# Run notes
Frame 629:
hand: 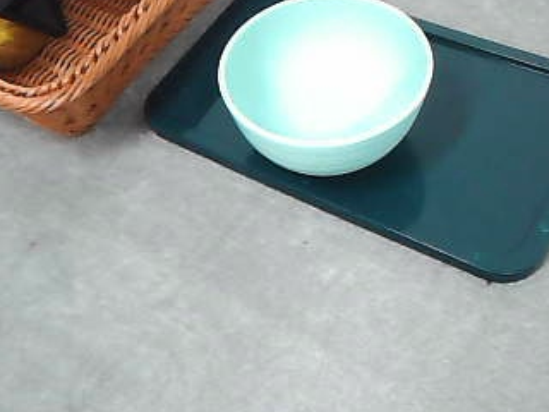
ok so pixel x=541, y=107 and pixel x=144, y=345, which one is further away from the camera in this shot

Pixel x=541, y=107.

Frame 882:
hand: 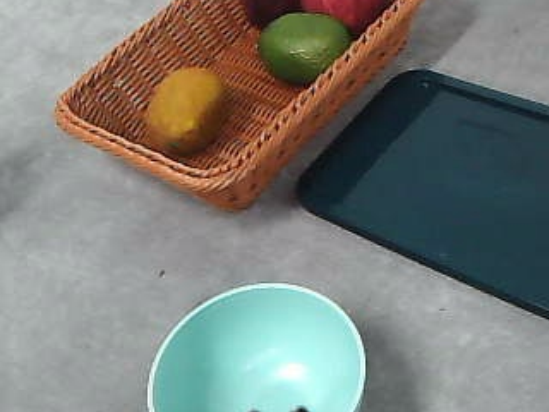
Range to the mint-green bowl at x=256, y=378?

0.459 meters.

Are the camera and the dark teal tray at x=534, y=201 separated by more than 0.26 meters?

Yes.

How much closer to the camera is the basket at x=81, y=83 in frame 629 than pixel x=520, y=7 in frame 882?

0.214 meters.

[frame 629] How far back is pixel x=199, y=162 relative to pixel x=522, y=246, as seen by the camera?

0.066 meters.

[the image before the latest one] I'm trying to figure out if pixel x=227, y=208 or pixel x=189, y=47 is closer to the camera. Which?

Pixel x=227, y=208.

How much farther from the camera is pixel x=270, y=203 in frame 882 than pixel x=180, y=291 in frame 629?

0.142 meters.

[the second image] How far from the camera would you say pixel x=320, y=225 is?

0.545 meters.

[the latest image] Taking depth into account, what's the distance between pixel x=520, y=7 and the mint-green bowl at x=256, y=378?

0.400 meters.

